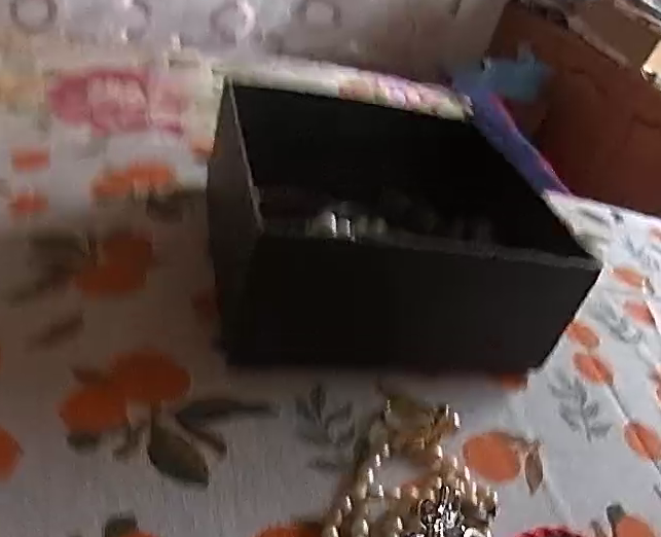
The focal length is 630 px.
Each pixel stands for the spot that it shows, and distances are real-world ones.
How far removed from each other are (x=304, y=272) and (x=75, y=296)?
0.092m

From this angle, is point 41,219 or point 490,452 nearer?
point 490,452

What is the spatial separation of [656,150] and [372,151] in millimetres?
1509

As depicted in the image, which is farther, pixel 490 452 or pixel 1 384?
pixel 490 452

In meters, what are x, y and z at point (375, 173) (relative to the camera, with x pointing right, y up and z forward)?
(0.021, 0.047, 0.306)

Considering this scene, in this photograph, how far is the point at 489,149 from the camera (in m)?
0.292

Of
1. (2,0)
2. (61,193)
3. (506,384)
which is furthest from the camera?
(2,0)

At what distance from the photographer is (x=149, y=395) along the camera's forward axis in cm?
19.1

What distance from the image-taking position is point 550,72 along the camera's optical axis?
6.206ft

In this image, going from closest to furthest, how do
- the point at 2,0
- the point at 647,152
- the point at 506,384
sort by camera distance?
the point at 506,384, the point at 647,152, the point at 2,0

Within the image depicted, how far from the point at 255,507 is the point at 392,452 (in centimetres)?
5.1

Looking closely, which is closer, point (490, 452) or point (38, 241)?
point (490, 452)

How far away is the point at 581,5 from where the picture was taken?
186.9 cm

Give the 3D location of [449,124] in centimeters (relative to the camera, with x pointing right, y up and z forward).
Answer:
(5.6, 7.2, 30.5)

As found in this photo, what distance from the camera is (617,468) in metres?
0.214

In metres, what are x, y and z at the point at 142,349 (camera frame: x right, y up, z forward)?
(-0.064, -0.025, 0.207)

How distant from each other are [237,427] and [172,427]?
0.021 m

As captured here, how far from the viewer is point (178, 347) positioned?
0.212 metres

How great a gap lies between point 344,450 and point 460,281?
0.066 metres

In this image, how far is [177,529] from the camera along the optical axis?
0.155m

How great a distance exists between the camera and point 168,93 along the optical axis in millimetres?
1102

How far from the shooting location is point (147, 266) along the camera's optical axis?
0.244 metres

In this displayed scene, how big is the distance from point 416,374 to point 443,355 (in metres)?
0.012
